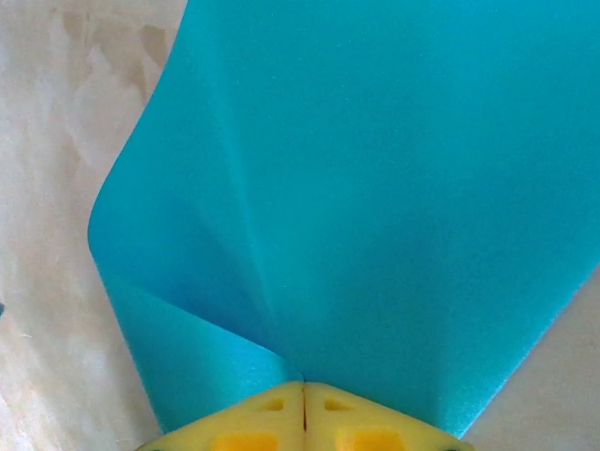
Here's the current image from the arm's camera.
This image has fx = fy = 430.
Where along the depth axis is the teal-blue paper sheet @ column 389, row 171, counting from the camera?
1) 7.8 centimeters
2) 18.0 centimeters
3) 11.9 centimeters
1
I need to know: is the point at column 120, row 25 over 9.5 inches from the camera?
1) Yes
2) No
2
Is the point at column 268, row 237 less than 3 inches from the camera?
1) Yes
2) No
2
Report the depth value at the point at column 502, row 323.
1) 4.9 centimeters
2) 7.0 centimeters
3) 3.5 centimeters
2
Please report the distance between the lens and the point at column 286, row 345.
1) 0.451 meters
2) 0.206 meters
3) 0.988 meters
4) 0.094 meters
4
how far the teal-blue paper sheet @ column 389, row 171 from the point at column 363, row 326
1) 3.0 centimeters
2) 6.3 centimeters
1
